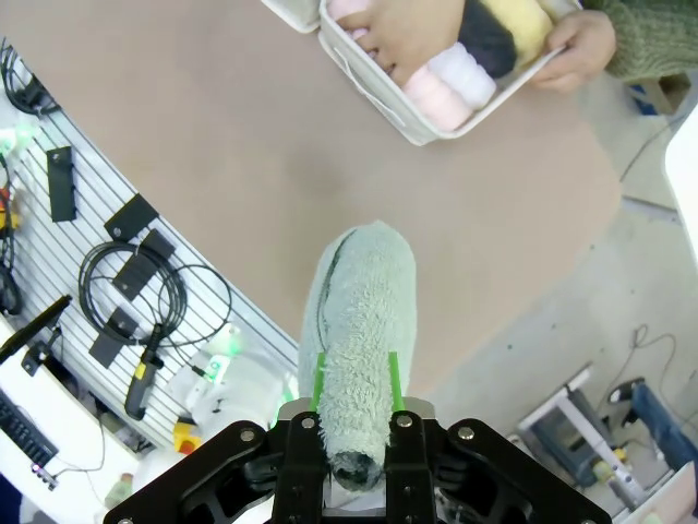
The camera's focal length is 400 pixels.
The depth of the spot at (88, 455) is 29.0 inches.
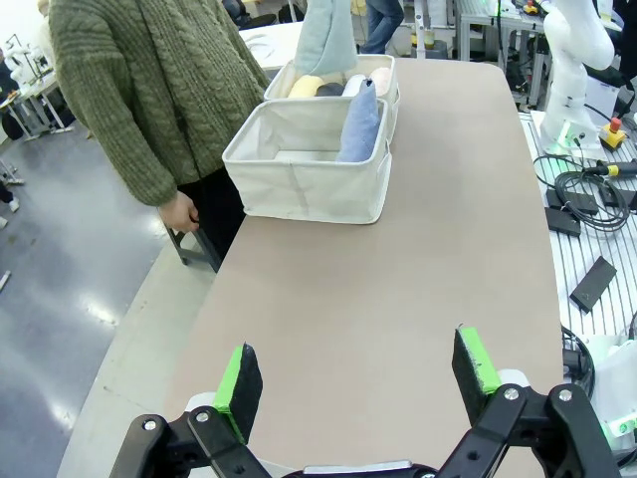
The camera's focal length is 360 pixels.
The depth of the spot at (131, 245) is 80.0 inches.
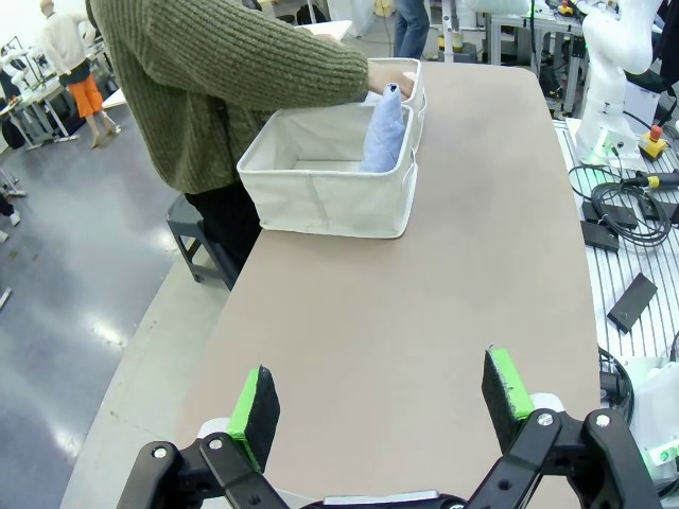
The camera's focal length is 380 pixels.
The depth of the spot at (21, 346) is 70.0 inches.
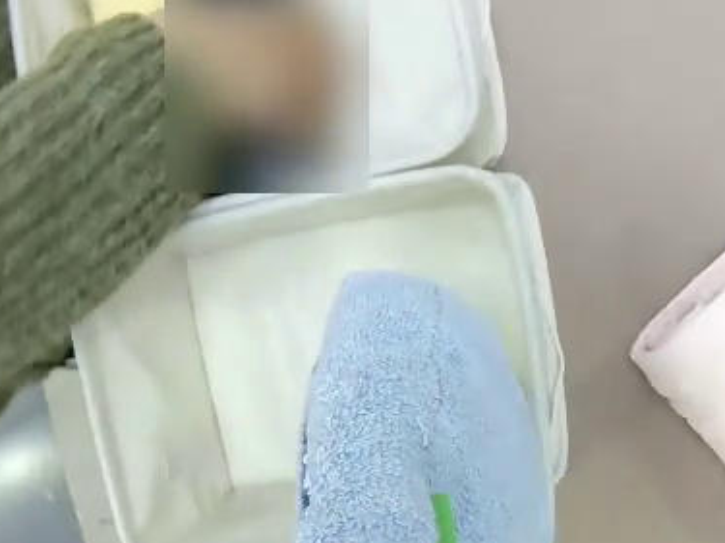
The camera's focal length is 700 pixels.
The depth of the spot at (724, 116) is 16.7 inches.
